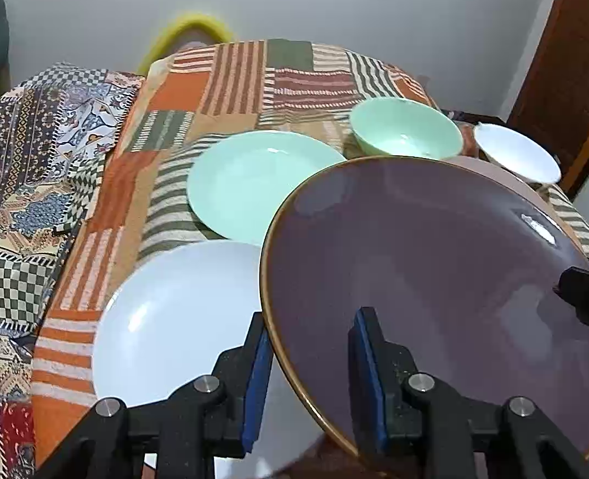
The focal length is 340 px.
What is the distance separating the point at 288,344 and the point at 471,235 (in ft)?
0.407

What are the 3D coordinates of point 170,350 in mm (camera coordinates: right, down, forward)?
(-98, 86, 240)

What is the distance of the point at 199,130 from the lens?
0.526 meters

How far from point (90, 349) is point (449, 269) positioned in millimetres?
294

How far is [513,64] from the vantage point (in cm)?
175.2

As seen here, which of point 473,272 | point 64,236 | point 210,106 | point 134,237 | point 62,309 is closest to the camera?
point 473,272

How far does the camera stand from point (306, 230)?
142 mm

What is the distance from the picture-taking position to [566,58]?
1365 mm

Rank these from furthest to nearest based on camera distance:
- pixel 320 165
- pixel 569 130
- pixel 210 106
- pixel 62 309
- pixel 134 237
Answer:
pixel 569 130 > pixel 210 106 > pixel 320 165 > pixel 134 237 > pixel 62 309

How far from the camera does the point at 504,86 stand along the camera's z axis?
1.896m

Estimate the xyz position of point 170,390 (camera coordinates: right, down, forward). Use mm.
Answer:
(-92, 111, 219)

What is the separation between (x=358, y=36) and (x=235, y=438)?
5.811 feet

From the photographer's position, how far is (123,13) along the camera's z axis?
105.3cm

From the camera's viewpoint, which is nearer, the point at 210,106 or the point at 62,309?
the point at 62,309

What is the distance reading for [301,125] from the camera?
1.520 feet

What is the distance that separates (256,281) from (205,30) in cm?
138.1

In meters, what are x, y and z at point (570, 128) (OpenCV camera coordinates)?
(1.693, -0.684, 1.475)

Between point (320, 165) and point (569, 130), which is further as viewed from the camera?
point (569, 130)

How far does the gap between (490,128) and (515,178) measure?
5.97 inches

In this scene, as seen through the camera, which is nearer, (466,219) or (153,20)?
(466,219)

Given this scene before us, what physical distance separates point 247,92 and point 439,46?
5.027 ft

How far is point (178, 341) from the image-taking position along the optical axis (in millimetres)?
246

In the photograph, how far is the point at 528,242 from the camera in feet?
0.557
